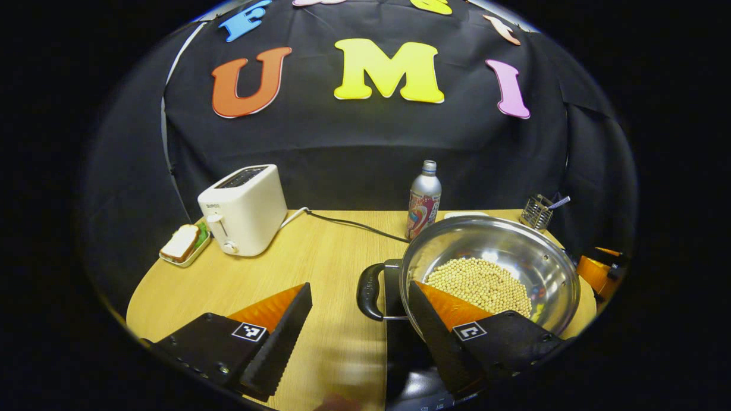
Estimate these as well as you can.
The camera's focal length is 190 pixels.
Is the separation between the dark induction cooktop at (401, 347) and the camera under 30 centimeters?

Yep

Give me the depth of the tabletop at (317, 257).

34.1 centimeters

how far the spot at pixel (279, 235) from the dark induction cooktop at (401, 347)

36.2 centimeters

